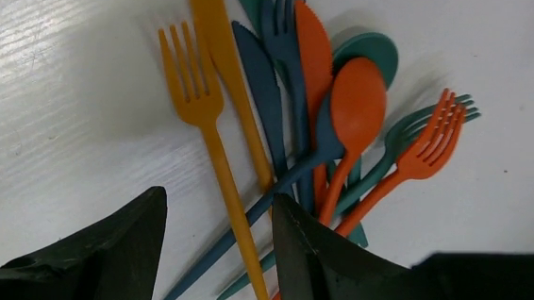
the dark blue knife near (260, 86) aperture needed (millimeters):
13
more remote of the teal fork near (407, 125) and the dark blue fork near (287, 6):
teal fork
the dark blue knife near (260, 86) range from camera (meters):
0.176
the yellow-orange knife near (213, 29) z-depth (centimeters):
16.1
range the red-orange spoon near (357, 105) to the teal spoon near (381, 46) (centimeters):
3.4
